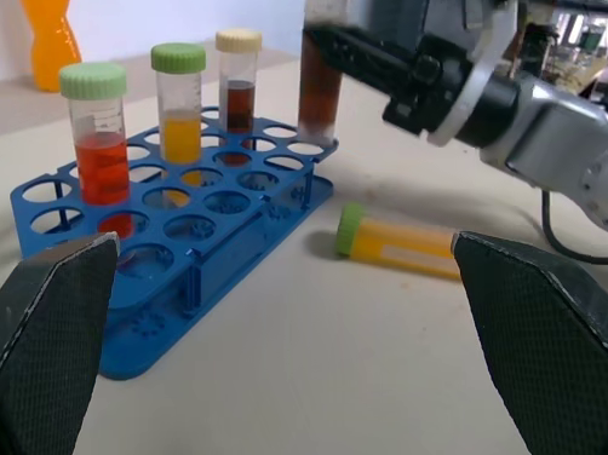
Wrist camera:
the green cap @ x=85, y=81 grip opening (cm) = 3.3
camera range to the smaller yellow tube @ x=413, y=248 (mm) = 297
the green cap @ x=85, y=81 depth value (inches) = 9.2
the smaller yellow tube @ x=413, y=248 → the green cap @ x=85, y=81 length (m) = 0.213
